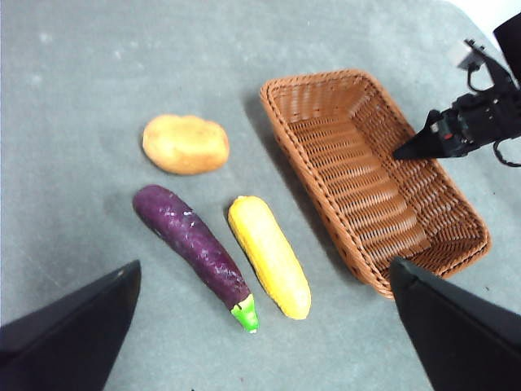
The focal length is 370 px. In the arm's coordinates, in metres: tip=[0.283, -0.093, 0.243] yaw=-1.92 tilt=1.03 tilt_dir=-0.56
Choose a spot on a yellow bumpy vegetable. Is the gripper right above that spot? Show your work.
Yellow bumpy vegetable: pixel (256, 228)
Going straight down, the gripper lands at: (180, 385)
Gap right in the image: about 0.050 m
Gap up in the image: about 0.134 m
Image right, in the arm's axes = (cos(yaw), sin(yaw)) = (cos(-1.92), sin(-1.92)) = (-0.342, -0.940)
Image up, in the arm's axes = (-sin(yaw), cos(yaw)) = (0.940, -0.342)
Move = gap right * image right + gap up * image up = 0.050 * (-0.342, -0.940) + 0.134 * (0.940, -0.342) = (0.109, -0.093) m
New position = tip + move = (0.283, -0.093) + (0.109, -0.093) = (0.392, -0.186) m
Length of the move = sqrt(0.109^2 + (-0.093)^2) = 0.143 m
Lined up (within 0.02 m)? 0.143 >= 0.02, so no
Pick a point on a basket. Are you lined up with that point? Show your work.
Basket: pixel (384, 208)
Going straight down, the gripper lands at: (180, 385)
Gap right in the image: about 0.229 m
Gap up in the image: about 0.211 m
Image right, in the arm's axes = (cos(yaw), sin(yaw)) = (cos(-1.92), sin(-1.92)) = (-0.342, -0.940)
Image up, in the arm's axes = (-sin(yaw), cos(yaw)) = (0.940, -0.342)
Move = gap right * image right + gap up * image up = 0.229 * (-0.342, -0.940) + 0.211 * (0.940, -0.342) = (0.120, -0.287) m
New position = tip + move = (0.283, -0.093) + (0.120, -0.287) = (0.403, -0.380) m
Length of the move = sqrt(0.120^2 + (-0.287)^2) = 0.311 m
Lined up (within 0.02 m)? 0.311 >= 0.02, so no
